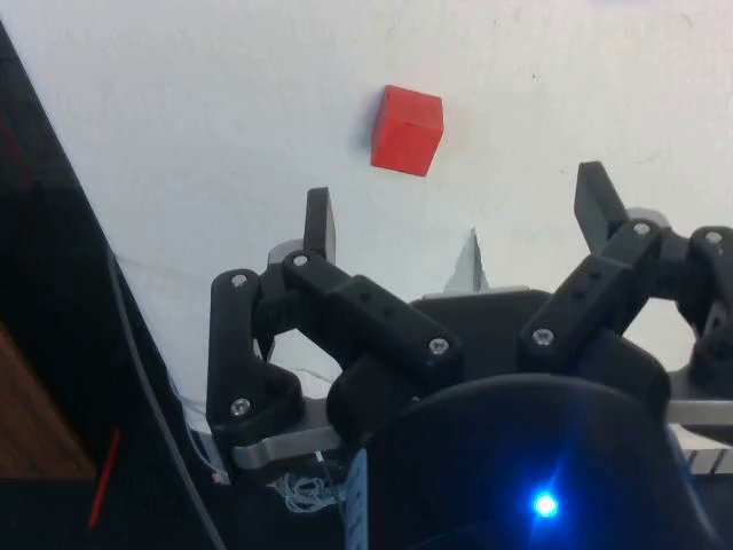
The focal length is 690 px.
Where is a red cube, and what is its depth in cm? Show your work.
Pixel: (406, 131)
Opposite edges: (397, 171), (418, 92)
Apparent span = √((418 − 397)² + (171 − 92)²) = 82 px
Real span ≈ 6.7 cm
Depth = focal length × real span / apparent span = 690 × 6.7 / 82 = 56.4 cm
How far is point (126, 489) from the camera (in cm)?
112.3
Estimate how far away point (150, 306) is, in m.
0.791
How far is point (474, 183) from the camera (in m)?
0.657
